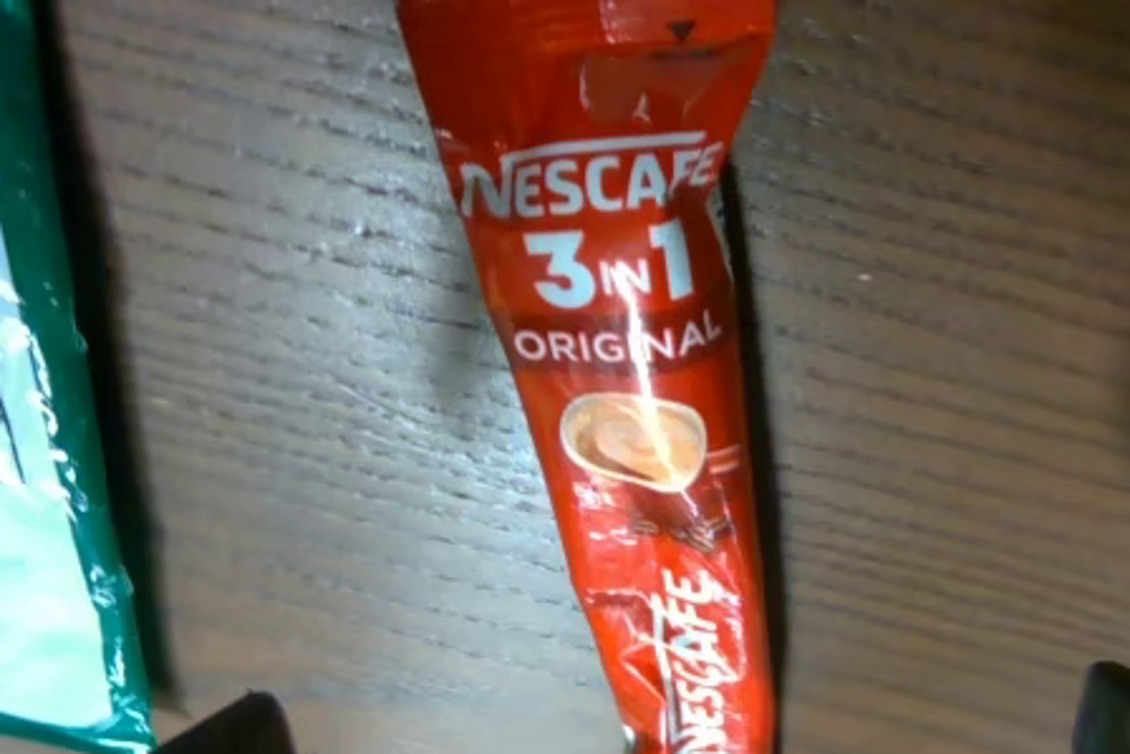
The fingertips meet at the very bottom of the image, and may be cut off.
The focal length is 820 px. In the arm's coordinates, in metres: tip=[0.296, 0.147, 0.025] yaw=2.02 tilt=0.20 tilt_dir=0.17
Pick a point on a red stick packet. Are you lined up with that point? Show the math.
Red stick packet: at (583, 92)
Spot straight below the gripper: (673, 587)
Gap right in the image ≈ -0.009 m
Gap up in the image ≈ 0.067 m
Image right, in the arm's axes = (cos(yaw), sin(yaw)) = (cos(2.02), sin(2.02)) = (-0.434, 0.901)
Image up, in the arm's axes = (-sin(yaw), cos(yaw)) = (-0.901, -0.434)
Move = gap right * image right + gap up * image up = -0.009 * (-0.434, 0.901) + 0.067 * (-0.901, -0.434) = (-0.056, -0.037) m
Target = tip + move = (0.296, 0.147) + (-0.056, -0.037) = (0.240, 0.110) m
Distance to move = sqrt((-0.056)^2 + (-0.037)^2) = 0.067 m
Lined up (within 0.02 m)? 0.067 >= 0.02, so no
